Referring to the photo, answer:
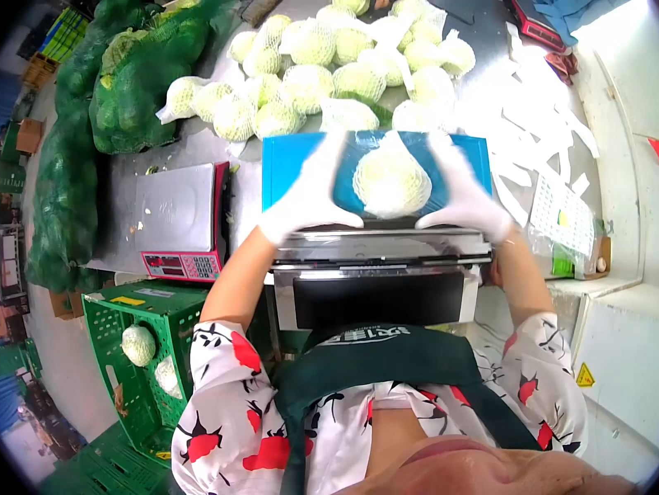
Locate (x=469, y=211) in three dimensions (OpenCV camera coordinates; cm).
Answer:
(20.3, -5.2, 32.5)

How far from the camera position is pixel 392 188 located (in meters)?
0.364

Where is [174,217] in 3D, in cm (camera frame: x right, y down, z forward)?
(-40.0, -7.6, 56.4)

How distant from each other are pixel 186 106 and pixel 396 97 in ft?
2.028

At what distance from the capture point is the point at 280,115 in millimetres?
536

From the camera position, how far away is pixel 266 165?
0.484 metres

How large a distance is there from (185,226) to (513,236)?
68.8 cm

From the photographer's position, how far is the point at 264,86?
0.539m

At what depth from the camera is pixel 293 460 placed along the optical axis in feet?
0.526

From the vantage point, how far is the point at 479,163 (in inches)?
17.60

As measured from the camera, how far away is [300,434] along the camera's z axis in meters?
0.190

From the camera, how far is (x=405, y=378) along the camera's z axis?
0.233m

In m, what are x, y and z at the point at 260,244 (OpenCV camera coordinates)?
(-0.097, -0.005, 0.347)

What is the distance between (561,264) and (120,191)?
1.566 metres

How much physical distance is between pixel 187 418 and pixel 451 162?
18.57 inches

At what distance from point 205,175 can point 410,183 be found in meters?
0.477

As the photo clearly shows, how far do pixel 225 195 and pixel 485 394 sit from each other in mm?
708

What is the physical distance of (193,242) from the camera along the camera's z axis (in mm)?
564
